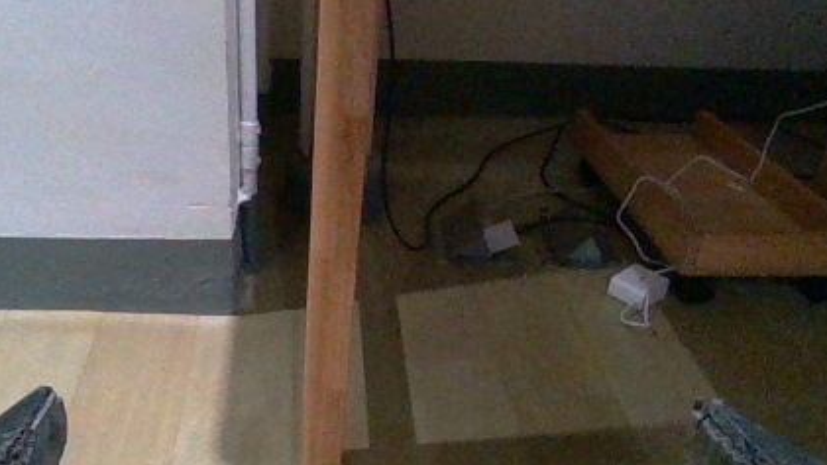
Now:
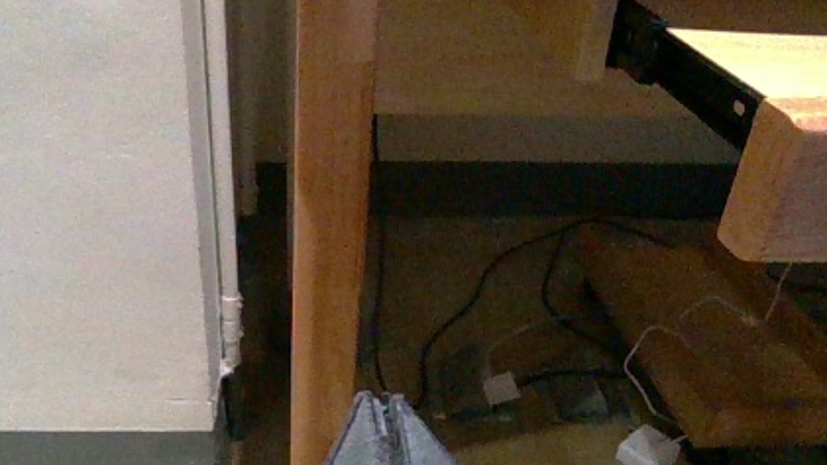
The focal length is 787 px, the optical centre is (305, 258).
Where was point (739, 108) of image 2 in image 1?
moved
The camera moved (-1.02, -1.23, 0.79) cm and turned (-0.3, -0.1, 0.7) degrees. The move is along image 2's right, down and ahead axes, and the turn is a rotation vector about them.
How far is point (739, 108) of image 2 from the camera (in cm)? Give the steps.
In image 1: it moved, so can't triangulate
Depth ≈ 27.8 cm
